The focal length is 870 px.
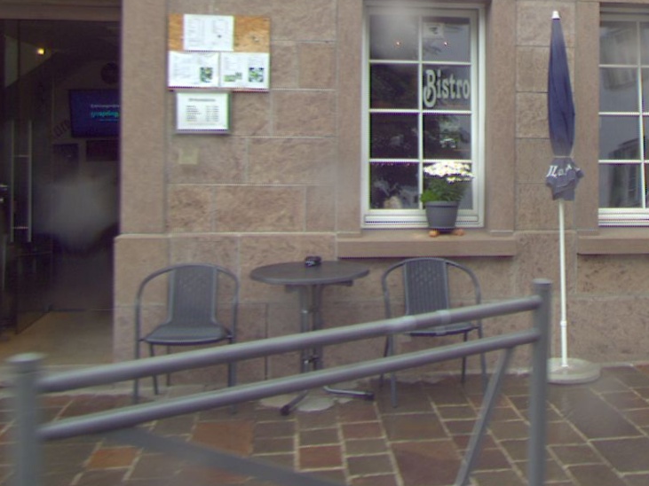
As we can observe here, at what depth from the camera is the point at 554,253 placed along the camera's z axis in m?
5.50

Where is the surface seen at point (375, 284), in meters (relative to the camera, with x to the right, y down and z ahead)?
(0.33, 0.25, 5.65)

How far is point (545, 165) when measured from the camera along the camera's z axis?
5.25 m

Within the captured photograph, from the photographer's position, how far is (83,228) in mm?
11727

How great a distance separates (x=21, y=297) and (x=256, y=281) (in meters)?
3.72

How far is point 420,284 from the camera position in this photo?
5.40m

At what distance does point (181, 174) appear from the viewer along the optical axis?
5.46 m

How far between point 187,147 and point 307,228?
88 centimetres

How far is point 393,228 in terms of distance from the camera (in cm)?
571

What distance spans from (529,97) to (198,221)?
2.22m

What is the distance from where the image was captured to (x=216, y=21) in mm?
5351

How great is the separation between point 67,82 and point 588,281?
9541 millimetres

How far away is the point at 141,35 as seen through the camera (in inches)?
211

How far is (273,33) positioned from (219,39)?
1.08 feet

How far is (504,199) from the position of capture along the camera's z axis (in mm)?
5604

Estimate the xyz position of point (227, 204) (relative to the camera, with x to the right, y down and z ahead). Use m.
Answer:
(-0.58, -0.24, 5.50)

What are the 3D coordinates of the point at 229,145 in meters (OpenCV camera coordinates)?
(-0.58, -0.58, 5.47)

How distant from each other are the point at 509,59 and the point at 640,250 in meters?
1.50
